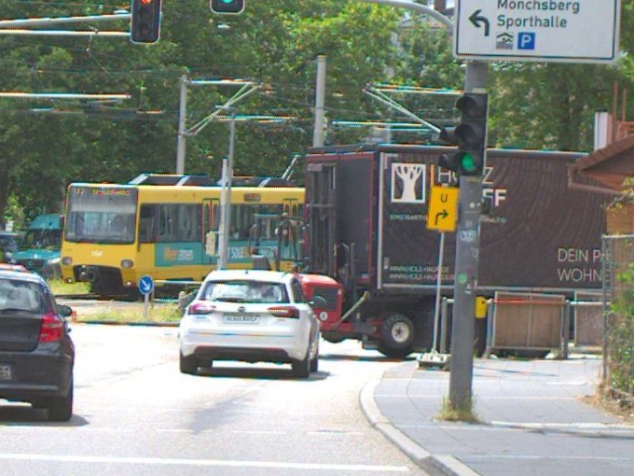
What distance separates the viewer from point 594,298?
54383mm

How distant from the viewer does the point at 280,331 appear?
4398 cm

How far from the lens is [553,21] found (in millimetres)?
31216

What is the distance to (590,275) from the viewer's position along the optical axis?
5660cm

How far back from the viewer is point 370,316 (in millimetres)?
54811

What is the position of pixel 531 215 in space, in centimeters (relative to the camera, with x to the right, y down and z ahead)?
(375, -39, 5605)

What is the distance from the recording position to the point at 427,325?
2170 inches

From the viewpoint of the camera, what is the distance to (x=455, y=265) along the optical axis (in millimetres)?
46589

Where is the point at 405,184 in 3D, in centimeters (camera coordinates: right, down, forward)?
(150, -92, 5479)

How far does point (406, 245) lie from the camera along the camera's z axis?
54.9m

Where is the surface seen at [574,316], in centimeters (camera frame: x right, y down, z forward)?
(433, 132, 5410)

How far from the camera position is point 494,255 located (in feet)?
162
